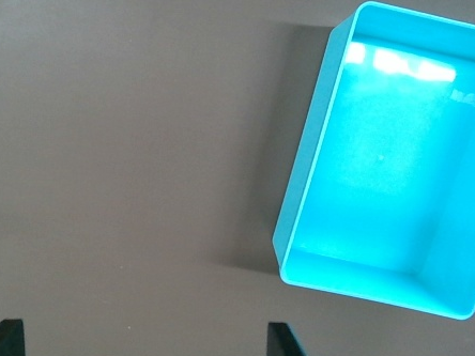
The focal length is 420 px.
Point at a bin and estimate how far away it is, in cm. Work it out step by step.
Pixel: (302, 190)
Endpoints: (377, 300), (442, 18)
Apparent size = √((442 - 377)² + (300 - 18)²) = 289 px
True size ≈ 31.6 cm
Depth = focal length × true size / apparent size = 420 × 31.6 / 289 = 45.9 cm
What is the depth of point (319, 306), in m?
0.603
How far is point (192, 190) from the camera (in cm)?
56.9
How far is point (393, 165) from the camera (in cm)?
55.3
